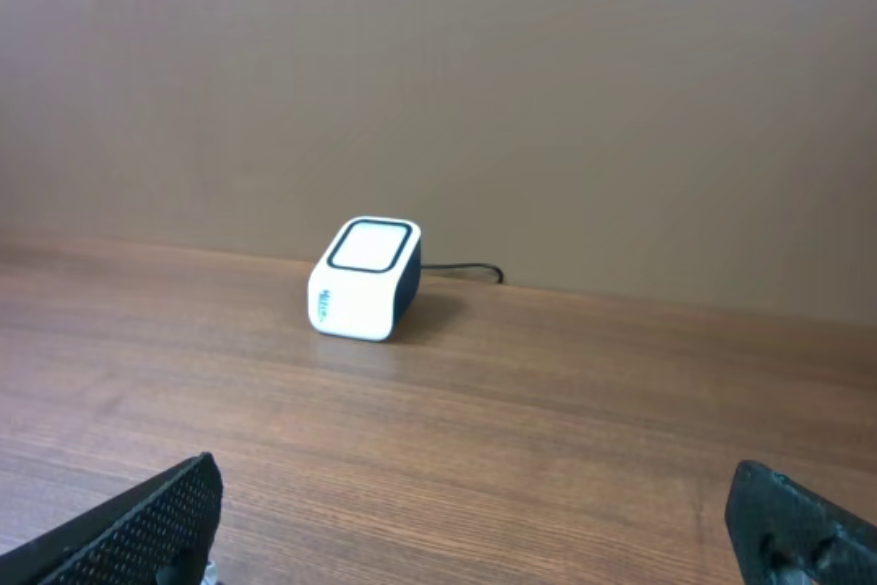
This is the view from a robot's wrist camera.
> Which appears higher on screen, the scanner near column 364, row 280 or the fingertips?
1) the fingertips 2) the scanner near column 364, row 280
2
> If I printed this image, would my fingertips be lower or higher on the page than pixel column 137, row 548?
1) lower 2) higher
2
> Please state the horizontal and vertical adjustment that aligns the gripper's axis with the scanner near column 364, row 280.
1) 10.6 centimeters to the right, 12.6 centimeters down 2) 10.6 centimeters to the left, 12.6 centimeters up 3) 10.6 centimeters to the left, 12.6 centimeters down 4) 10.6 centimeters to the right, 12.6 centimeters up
3
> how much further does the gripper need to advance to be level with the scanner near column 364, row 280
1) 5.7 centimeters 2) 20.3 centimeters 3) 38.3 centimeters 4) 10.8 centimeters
3
